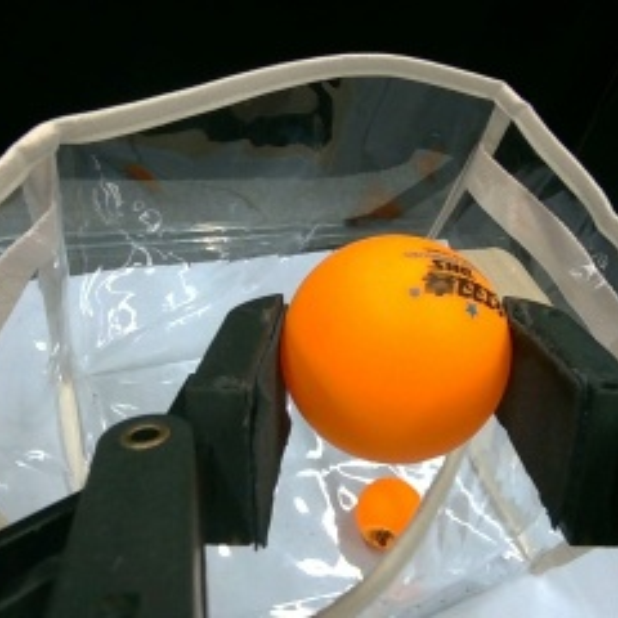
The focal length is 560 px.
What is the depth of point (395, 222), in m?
0.358
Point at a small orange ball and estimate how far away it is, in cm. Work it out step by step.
Pixel: (387, 505)
Edges: (361, 533), (409, 485)
Span in the image = √((409 − 361)² + (533 − 485)²) = 68 px
True span ≈ 3.7 cm
Depth = focal length × true span ÷ span in the image = 560 × 3.7 ÷ 68 = 30.5 cm
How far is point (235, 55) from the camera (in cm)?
99.7
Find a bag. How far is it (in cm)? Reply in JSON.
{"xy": [34, 256], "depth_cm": 20.8}
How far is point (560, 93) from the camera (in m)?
1.294
